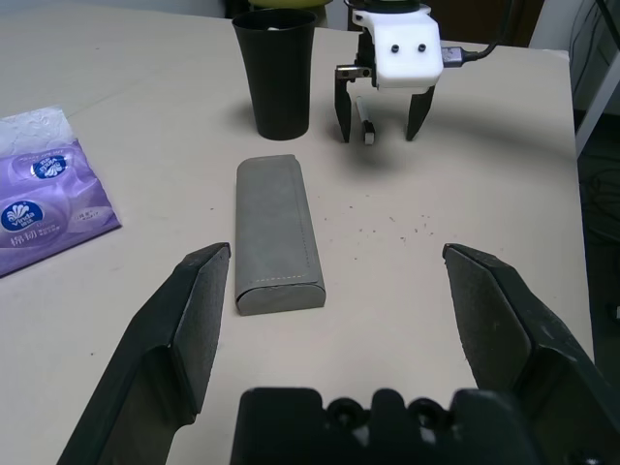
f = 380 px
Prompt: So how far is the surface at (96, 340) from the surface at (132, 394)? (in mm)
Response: About 203 mm

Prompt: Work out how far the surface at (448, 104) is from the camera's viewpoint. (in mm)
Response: About 468 mm

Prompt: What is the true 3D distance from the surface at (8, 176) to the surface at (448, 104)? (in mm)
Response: About 449 mm

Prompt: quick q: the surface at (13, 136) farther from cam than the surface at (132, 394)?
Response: Yes

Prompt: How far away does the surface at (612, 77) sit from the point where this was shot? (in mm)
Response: About 1360 mm

